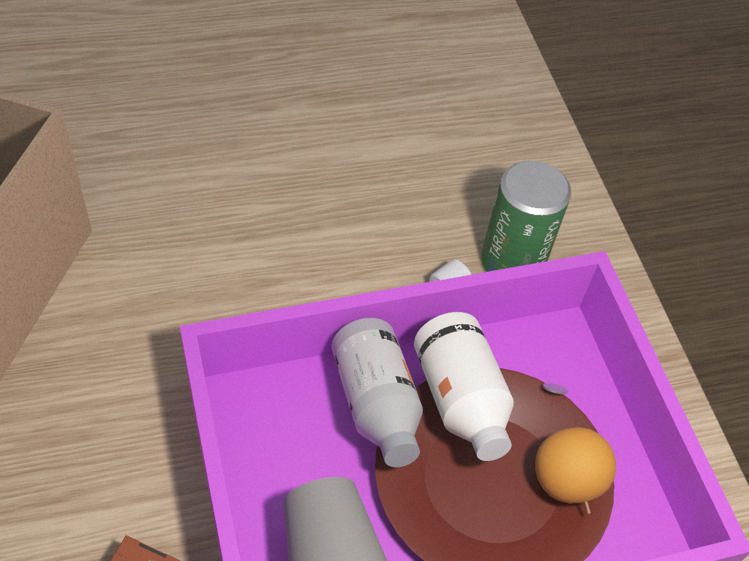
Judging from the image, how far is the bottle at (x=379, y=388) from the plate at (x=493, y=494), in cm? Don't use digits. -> fourteen centimetres
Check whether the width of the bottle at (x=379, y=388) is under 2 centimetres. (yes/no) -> no
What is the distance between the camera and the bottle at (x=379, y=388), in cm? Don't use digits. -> eighty-four centimetres
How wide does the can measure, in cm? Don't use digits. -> six centimetres
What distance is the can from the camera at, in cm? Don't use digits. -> ninety-one centimetres
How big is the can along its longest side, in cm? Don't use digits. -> ten centimetres
